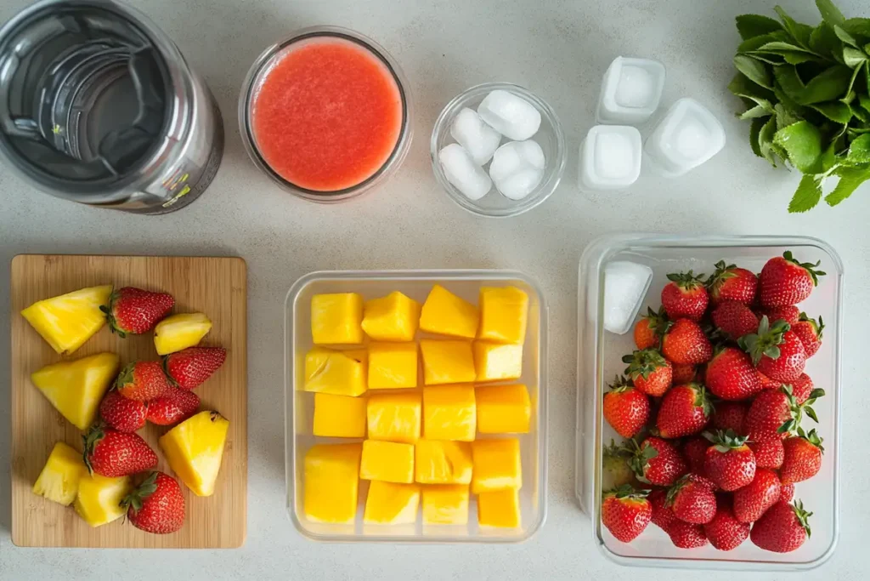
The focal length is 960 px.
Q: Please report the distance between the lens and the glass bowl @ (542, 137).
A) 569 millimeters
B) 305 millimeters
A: A
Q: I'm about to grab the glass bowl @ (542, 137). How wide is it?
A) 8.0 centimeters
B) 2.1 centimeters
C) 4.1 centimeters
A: A
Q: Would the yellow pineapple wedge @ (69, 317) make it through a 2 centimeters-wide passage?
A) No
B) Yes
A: A
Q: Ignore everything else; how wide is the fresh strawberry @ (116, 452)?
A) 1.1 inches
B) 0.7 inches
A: A
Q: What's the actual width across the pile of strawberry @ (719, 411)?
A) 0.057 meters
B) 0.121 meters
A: B
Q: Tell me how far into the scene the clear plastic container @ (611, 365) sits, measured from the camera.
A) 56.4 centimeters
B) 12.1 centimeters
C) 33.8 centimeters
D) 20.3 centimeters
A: A
